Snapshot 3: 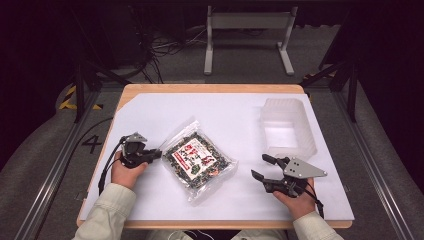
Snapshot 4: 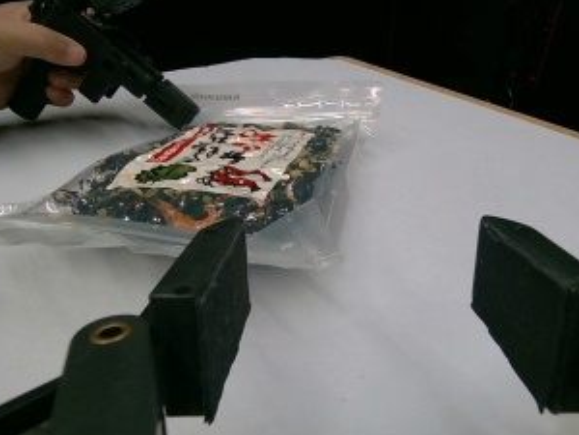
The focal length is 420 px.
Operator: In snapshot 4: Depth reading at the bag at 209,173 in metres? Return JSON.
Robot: {"value_m": 0.266}
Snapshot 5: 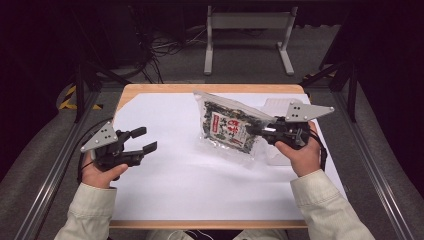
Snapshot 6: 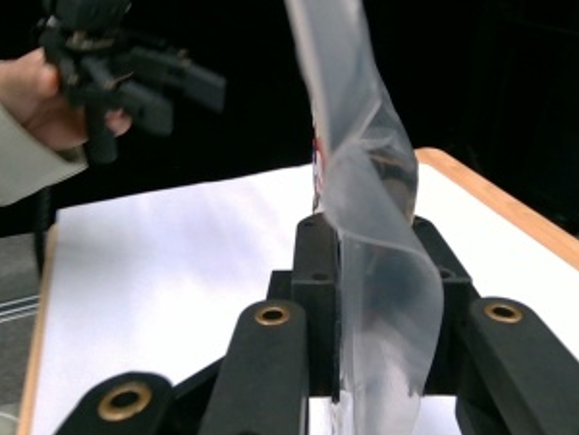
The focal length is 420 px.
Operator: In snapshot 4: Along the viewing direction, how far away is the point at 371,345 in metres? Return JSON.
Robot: {"value_m": 0.188}
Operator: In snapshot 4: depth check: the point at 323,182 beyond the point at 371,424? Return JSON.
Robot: {"value": true}
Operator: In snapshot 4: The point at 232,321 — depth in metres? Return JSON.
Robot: {"value_m": 0.086}
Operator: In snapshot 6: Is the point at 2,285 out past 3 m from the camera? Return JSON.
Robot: {"value": false}
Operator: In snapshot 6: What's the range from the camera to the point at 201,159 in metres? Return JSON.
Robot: {"value_m": 1.275}
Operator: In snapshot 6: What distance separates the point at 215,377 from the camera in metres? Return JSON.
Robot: {"value_m": 0.069}
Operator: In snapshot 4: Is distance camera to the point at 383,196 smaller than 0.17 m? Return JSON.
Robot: {"value": false}
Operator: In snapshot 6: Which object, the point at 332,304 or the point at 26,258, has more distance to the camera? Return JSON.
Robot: {"value": "point at 26,258"}
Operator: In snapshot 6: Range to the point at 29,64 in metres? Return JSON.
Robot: {"value_m": 0.336}
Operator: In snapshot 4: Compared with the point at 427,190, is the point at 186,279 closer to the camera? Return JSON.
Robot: {"value": true}
